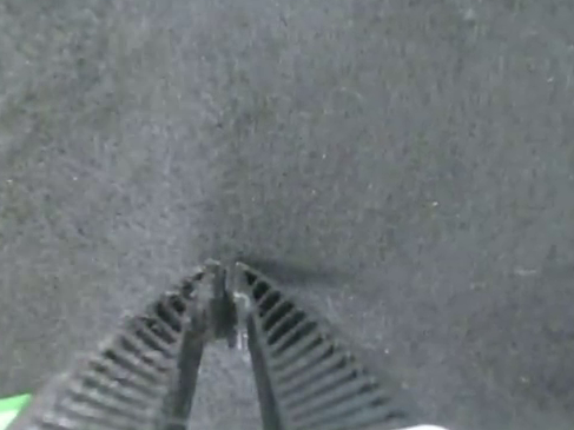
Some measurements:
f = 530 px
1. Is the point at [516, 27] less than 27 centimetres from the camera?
yes
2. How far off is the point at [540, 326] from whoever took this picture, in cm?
13.9 centimetres
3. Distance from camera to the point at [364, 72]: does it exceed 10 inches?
no
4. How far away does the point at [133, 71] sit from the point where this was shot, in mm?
123 millimetres
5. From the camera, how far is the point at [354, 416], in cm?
8.7 centimetres
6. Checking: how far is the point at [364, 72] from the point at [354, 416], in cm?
7.6 centimetres
